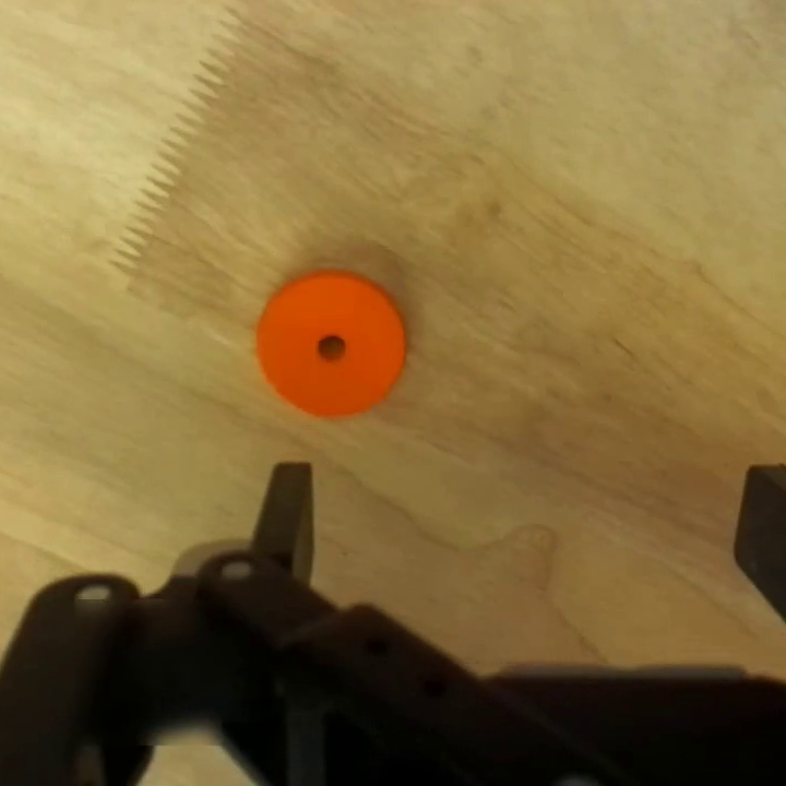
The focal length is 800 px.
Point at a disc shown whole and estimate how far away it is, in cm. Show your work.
Position in the image: (332, 381)
Opposite edges: (255, 344), (406, 344)
Span in pixels = 406 - 255 = 151 px
True span ~ 3.6 cm
Distance = focal length * true span / span in pixels = 800 * 3.6 / 151 = 19.1 cm
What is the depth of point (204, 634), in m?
0.111
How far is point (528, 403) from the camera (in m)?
0.213
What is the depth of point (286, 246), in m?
0.194
